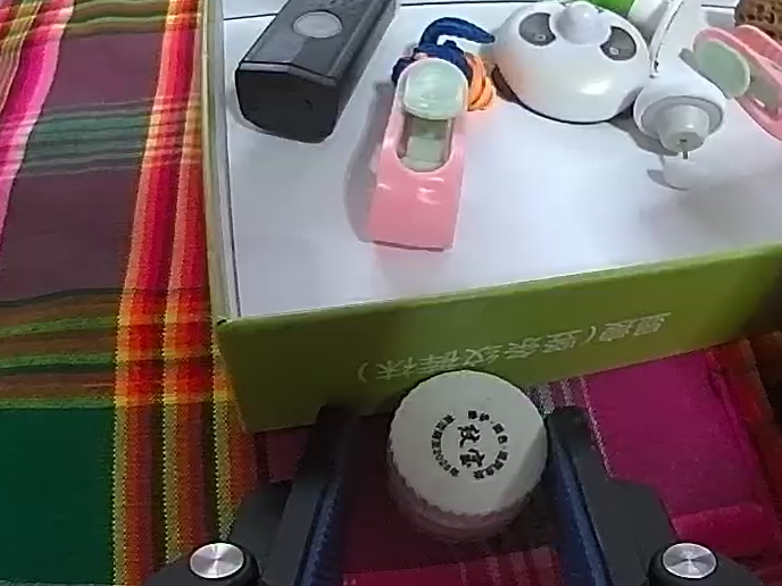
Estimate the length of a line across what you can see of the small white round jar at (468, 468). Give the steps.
True span ≈ 2.9 cm
Edge pixels: (464, 370), (471, 539)
Span in the image = √((471 − 464)² + (539 − 370)²) = 169 px
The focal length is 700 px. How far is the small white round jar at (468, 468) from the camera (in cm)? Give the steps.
Distance = focal length × true span ÷ span in the image = 700 × 2.9 ÷ 169 = 12.0 cm
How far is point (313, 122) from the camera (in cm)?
16.7
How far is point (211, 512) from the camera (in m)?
0.116
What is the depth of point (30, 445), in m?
0.117
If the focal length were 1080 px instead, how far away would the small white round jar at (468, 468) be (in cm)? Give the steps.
Distance = focal length × true span ÷ span in the image = 1080 × 2.9 ÷ 169 = 18.5 cm
